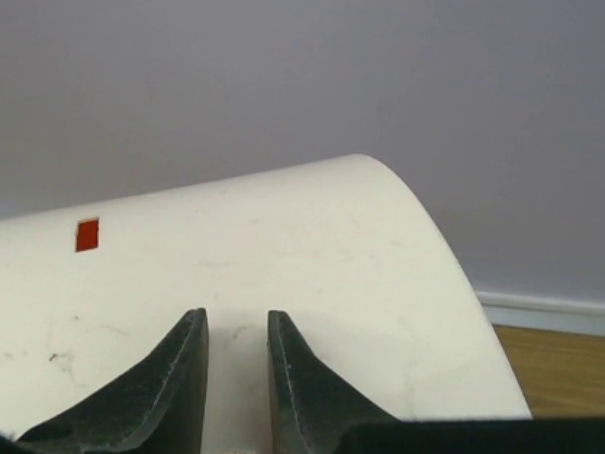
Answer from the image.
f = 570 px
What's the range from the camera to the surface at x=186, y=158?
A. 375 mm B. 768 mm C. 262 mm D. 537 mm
A. 375 mm
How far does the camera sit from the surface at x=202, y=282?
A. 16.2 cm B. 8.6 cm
A. 16.2 cm
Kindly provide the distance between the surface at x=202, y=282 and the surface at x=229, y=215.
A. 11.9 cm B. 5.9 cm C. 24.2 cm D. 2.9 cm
D. 2.9 cm
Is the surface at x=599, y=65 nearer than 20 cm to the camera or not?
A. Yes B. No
B. No
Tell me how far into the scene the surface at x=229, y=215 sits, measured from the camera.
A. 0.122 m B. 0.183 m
B. 0.183 m
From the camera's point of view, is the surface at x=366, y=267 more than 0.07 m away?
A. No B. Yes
B. Yes
